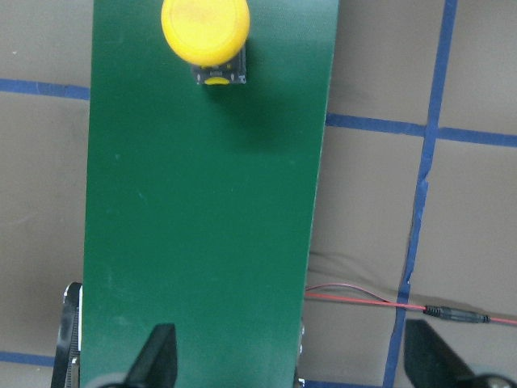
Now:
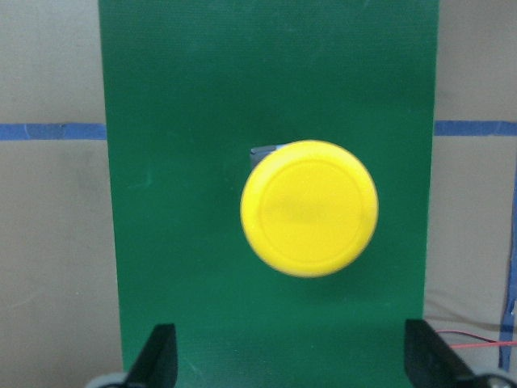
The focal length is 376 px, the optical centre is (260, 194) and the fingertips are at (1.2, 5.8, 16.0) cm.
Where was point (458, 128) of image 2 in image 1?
[374, 125]
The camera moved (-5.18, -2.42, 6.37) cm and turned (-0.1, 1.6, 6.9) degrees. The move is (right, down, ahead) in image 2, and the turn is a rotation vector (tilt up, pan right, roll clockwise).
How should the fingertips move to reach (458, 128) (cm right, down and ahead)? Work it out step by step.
Same point in image 1: (374, 125)
Lens distortion: small
With the camera's turn undone = (374, 125) rotated by (0.1, -1.6, -6.9) degrees = (354, 112)
Parallax in x = 354 − 458 = -104 px
Pixels from centre = 354 − 260 = 94 px
Depth = (focal length × move right − pixels from centre × move ahead) ÷ parallax = (376 × (-5.18) − 94 × 6.37) ÷ (-104) = (-1947.68 − 598.78) ÷ (-104) = -2546.46 ÷ (-104) = 24.5 cm
Right of the camera = (x − centre x) × depth ÷ focal length = (458 − 260) × 24.5 ÷ 376 = 12.9 cm
Down from the camera = (y − centre y) × depth ÷ focal length = (128 − 194) × 24.5 ÷ 376 = -4.3 cm
From the fingertips = (right, down, depth) − fingertips = (12.9, -4.3, 24.5) − (1.2, 5.8, 16.0) = (11.7, -10.1, 8.5) cm
Between the fingers? no
